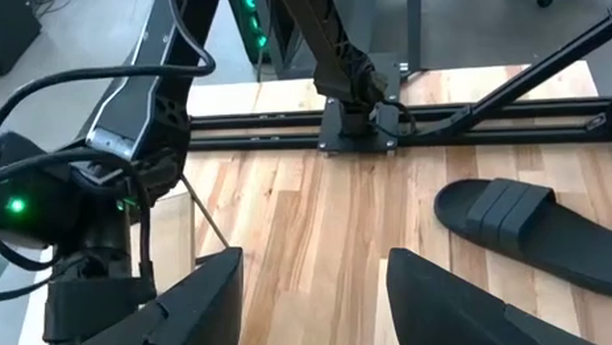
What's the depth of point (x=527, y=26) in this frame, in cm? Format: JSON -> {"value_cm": 222}
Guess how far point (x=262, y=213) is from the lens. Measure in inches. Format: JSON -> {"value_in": 26}
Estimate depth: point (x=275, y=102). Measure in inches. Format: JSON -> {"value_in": 32}
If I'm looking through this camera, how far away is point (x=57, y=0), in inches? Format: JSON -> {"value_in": 145}
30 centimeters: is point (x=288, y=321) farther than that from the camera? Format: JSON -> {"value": true}
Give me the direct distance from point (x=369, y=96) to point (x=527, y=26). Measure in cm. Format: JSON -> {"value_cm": 199}
